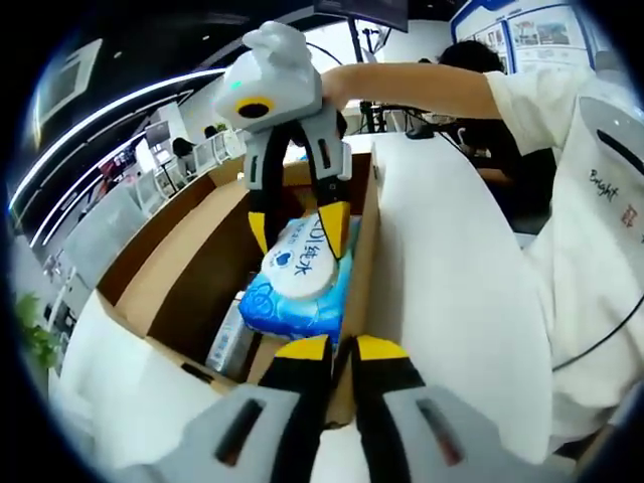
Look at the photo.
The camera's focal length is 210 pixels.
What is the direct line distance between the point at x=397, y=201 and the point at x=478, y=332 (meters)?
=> ~0.238m
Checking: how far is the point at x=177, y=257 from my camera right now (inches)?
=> ~7.2in
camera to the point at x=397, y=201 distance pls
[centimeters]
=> ~33.3cm
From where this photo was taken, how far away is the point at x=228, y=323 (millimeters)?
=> ~177mm
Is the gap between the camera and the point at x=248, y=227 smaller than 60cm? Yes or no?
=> yes
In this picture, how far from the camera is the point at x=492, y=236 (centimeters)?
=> ~23.2cm
